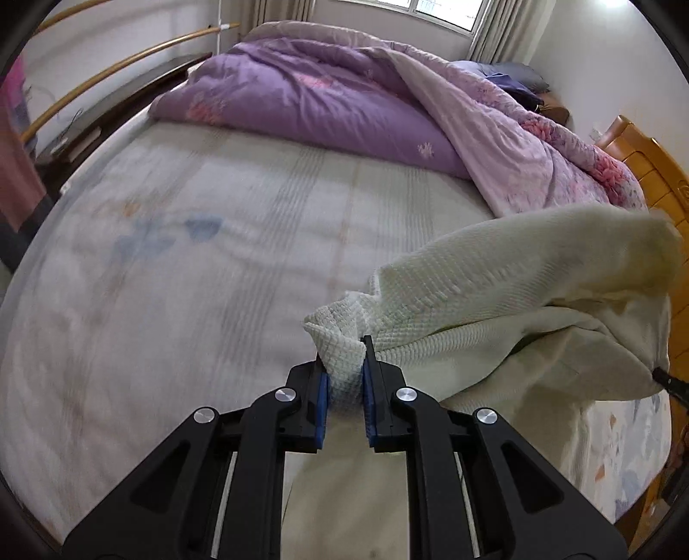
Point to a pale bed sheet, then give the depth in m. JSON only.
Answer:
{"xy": [193, 267], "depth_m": 0.296}

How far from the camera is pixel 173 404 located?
0.21m

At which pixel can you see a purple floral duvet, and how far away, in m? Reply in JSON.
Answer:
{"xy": [344, 99], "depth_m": 0.475}

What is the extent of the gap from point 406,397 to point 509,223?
0.483 ft

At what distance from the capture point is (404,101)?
51.4 cm

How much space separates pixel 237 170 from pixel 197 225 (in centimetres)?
13.6

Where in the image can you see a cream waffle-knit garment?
(495, 301)

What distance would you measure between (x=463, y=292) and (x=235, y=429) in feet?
0.42

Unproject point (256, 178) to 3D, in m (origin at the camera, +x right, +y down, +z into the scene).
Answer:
(-0.148, -0.164, 0.402)

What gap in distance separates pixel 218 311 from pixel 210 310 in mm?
11

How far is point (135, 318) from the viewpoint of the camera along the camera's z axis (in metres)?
0.24

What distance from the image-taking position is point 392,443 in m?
0.07

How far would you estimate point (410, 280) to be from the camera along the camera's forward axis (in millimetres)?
138

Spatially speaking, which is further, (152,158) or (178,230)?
(152,158)

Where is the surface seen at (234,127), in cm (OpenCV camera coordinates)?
(-23.4, -31.8, 46.1)

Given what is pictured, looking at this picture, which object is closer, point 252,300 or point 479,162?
point 252,300

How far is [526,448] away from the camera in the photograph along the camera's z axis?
0.154 feet

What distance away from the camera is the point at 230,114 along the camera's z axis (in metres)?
0.43

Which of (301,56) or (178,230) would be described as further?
(301,56)

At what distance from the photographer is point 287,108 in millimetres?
438

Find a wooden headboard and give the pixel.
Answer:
(650, 172)
